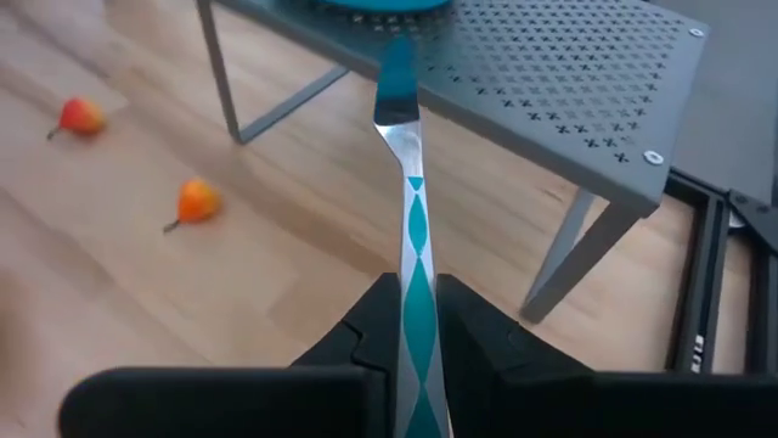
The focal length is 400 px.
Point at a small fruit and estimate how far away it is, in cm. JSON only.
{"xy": [82, 119], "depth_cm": 36.0}
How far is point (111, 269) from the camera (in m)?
0.296
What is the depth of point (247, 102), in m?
0.425
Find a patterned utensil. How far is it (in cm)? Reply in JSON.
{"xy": [419, 415], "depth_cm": 8.3}
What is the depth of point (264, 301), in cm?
29.6
